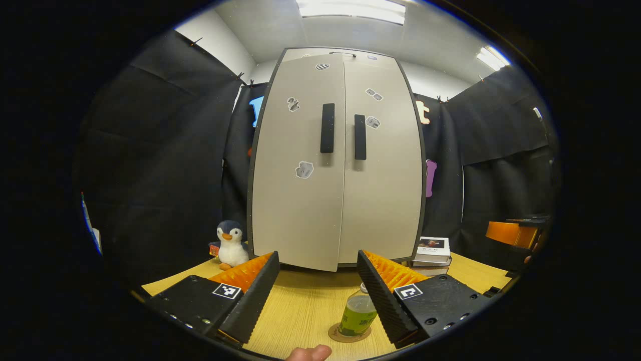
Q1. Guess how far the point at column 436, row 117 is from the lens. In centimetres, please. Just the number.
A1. 100.8

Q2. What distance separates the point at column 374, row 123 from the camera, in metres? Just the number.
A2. 0.425

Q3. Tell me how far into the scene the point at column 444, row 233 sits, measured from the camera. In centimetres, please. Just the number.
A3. 102.1

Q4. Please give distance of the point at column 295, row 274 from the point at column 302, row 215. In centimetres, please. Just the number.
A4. 35.6

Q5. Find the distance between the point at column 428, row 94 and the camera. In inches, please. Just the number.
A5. 42.8

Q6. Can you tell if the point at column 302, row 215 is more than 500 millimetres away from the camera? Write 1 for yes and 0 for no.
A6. 0

